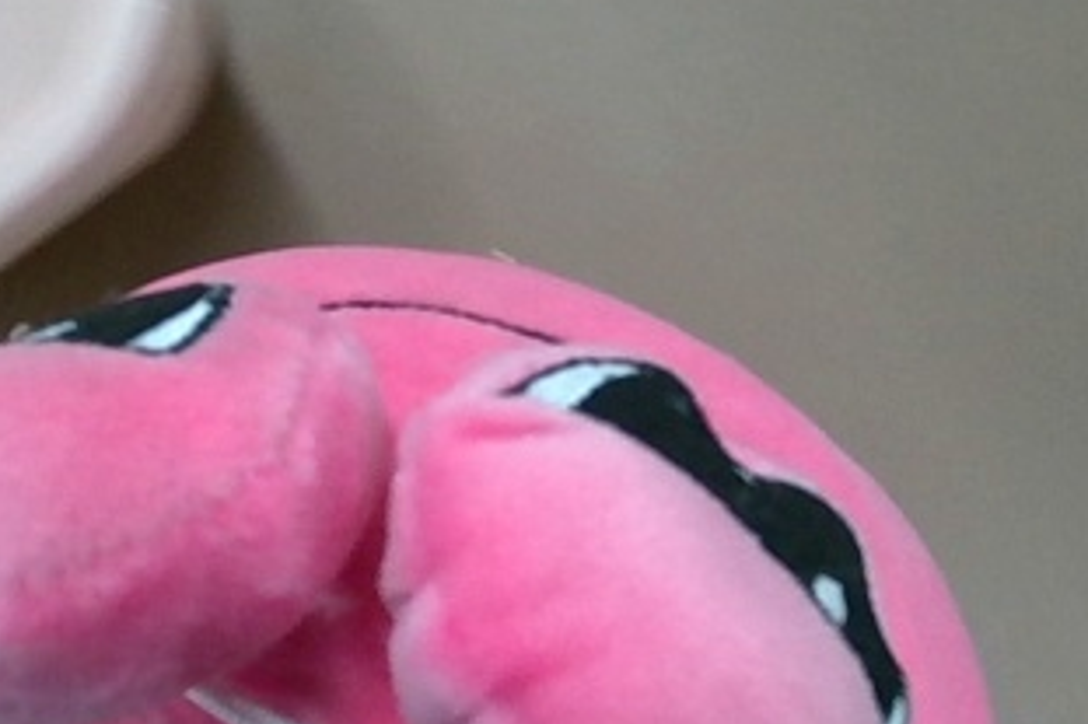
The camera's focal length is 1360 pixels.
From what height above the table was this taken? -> 43.1 cm
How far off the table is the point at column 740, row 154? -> 0.0 cm
